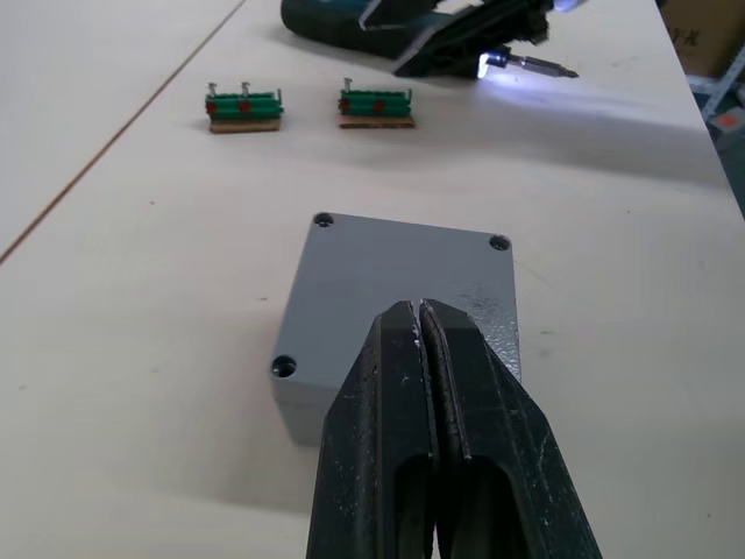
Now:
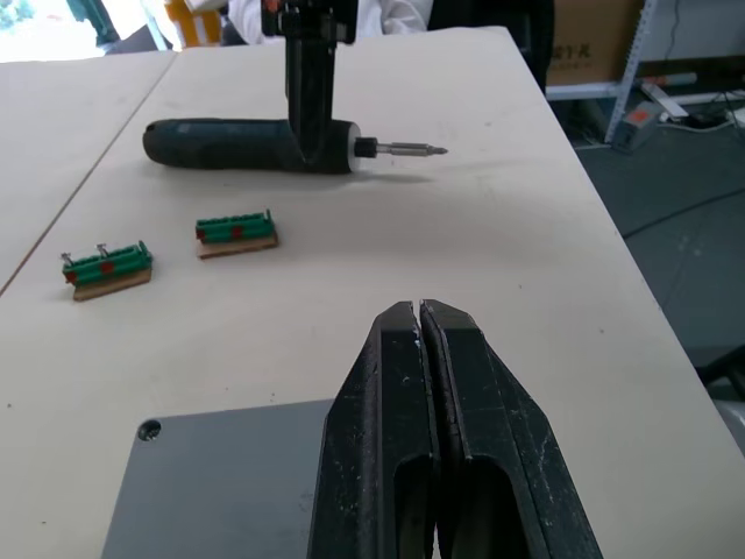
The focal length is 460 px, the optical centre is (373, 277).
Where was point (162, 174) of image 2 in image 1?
[291, 41]
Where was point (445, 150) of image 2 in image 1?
[576, 75]
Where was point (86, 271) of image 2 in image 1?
[226, 106]
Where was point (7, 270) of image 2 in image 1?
[145, 95]
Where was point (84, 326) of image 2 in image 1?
[218, 155]
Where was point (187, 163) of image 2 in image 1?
[320, 35]
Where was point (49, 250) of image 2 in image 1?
[183, 86]
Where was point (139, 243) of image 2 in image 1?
[277, 92]
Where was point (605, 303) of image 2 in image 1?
[710, 242]
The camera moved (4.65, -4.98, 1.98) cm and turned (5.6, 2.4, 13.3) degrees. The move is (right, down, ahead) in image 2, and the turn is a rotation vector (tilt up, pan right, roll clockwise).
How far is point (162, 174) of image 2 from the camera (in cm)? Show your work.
Same point in image 1: (291, 41)
Lens distortion: small
With the camera's turn undone = (291, 41) rotated by (-5.6, -2.4, -13.3) degrees = (229, 119)
Disparity in x = 229 - 162 = 67 px
Pixels from centre = 229 - 373 = -144 px
Depth = (focal length * move right - pixels from centre * move ahead) / disparity = (460 * 4.65 - (-144) * 1.98) / 67 = (2139 - (-285.12)) / 67 = 2424.12 / 67 = 36.2 cm
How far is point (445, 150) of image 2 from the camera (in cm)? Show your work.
Same point in image 1: (576, 75)
Lens distortion: small
With the camera's turn undone = (576, 75) rotated by (-5.6, -2.4, -13.3) degrees = (502, 93)
Disparity in x = 502 - 445 = 57 px
Pixels from centre = 502 - 373 = 129 px
Depth = (focal length * move right - pixels from centre * move ahead) / disparity = (460 * 4.65 - 129 * 1.98) / 57 = (2139 - 255.42) / 57 = 1883.58 / 57 = 33.0 cm
